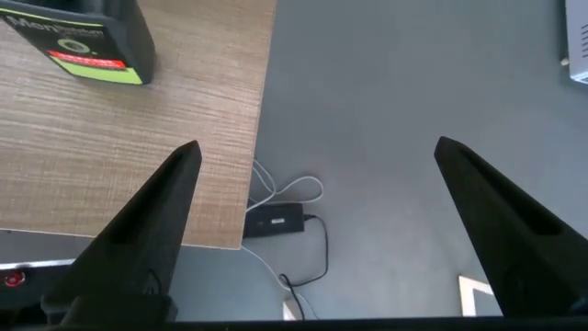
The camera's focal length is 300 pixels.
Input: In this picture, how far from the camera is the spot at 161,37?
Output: Around 25.8 cm.
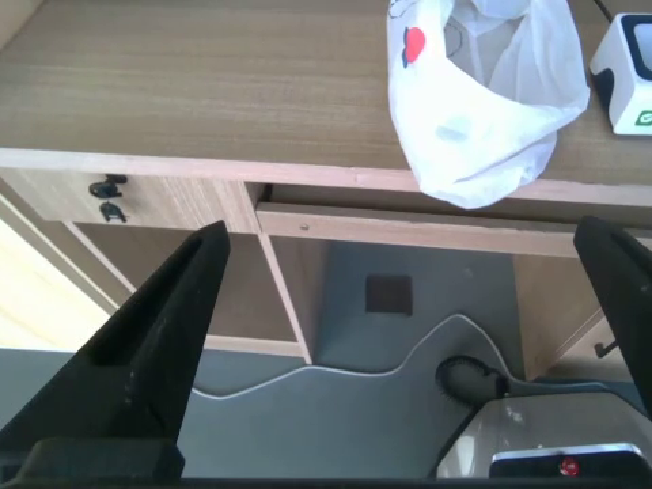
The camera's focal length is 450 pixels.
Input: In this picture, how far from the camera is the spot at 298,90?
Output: Around 49.8 cm.
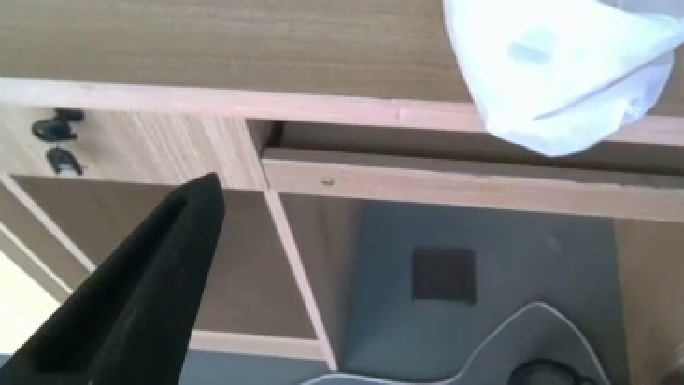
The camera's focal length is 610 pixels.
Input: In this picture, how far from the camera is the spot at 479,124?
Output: Around 43.7 cm.
